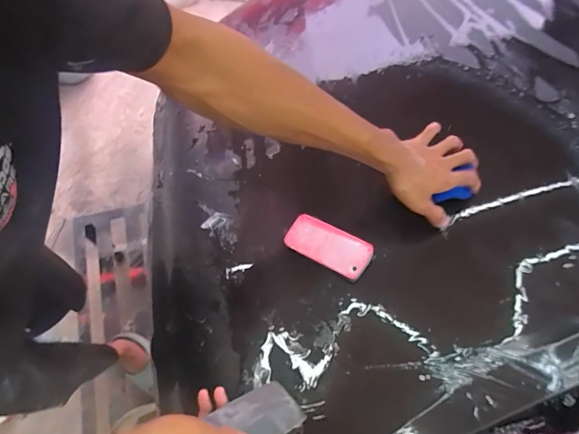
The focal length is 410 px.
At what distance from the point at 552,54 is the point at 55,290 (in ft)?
3.189

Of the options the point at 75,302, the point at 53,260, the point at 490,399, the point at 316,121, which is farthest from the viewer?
the point at 75,302

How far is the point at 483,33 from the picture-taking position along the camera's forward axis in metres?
0.758

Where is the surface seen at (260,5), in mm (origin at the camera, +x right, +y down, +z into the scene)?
(-67, -488, 949)

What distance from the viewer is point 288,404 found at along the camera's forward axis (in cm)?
46.1

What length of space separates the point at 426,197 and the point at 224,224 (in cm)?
29.9

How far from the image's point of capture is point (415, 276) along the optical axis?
24.39 inches

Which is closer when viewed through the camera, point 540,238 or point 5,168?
point 5,168

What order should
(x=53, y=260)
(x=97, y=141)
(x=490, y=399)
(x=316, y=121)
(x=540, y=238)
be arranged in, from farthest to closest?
(x=97, y=141) > (x=53, y=260) > (x=540, y=238) > (x=490, y=399) > (x=316, y=121)

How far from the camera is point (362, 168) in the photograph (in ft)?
2.138

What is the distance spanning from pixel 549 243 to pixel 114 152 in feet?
6.711

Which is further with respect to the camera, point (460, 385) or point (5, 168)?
point (460, 385)

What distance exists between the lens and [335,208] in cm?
65.9

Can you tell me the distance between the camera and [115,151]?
2.119m

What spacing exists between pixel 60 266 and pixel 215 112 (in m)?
0.565

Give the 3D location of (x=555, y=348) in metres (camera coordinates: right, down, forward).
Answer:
(0.325, 0.161, 0.503)

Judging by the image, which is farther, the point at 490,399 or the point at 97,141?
the point at 97,141

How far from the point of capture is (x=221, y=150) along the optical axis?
2.328 feet

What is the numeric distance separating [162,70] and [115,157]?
1946 millimetres

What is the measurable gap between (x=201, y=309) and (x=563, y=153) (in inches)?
23.36

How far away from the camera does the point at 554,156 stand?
0.639 meters

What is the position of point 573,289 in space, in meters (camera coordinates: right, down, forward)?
(0.352, 0.090, 0.511)

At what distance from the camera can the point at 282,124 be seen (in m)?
0.414
